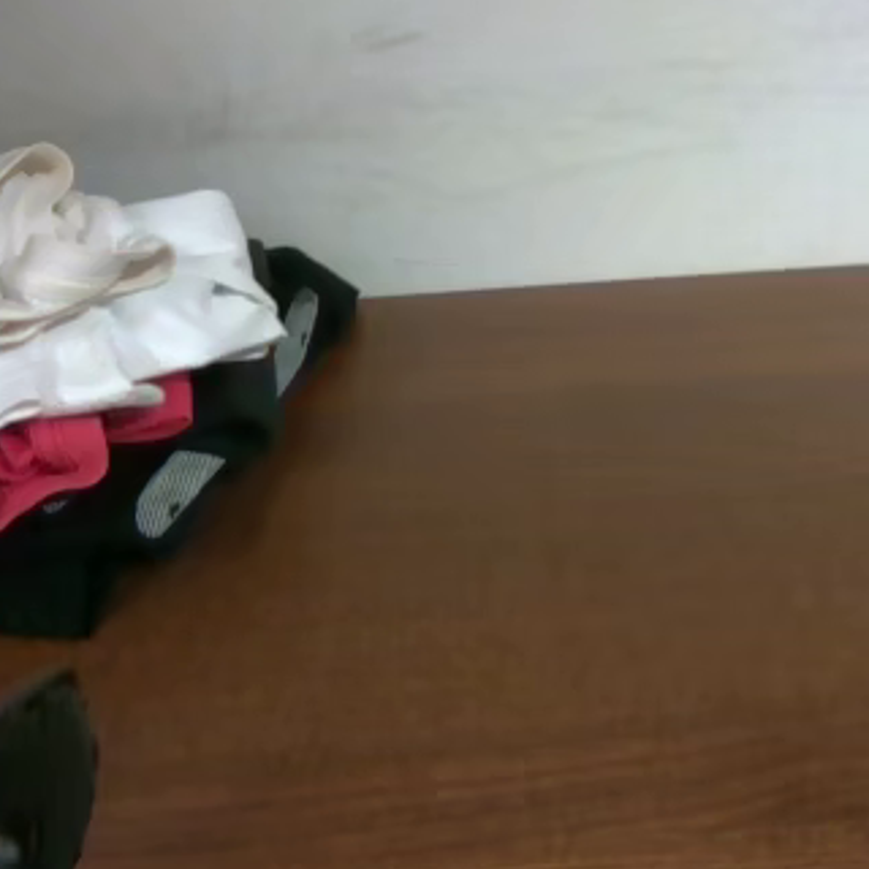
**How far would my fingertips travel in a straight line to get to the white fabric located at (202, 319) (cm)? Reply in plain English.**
About 33.1 cm.

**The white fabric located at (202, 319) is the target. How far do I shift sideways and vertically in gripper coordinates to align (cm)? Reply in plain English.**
Go 14.3 cm left and 6.6 cm down.

